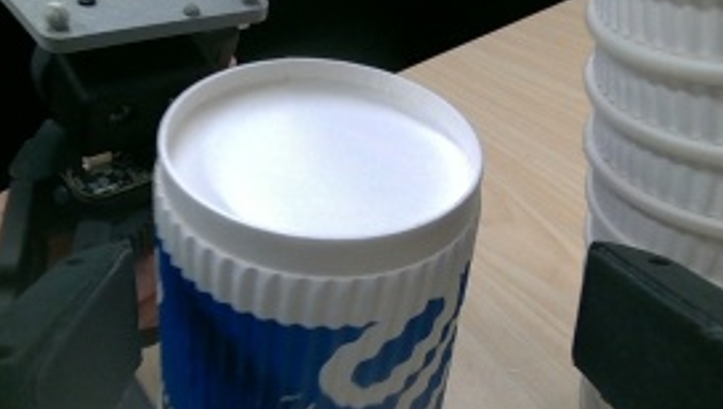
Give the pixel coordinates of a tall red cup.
no tall red cup visible
The surface at column 104, row 49 and the surface at column 402, row 296: distance? Roughly is fine.
115 millimetres
Distance between the surface at column 641, row 296 and the surface at column 567, row 70 please
Roughly is fine.
417 millimetres
What distance is the cup at column 320, row 304 from the camera at? Roughly is fine.
94 millimetres
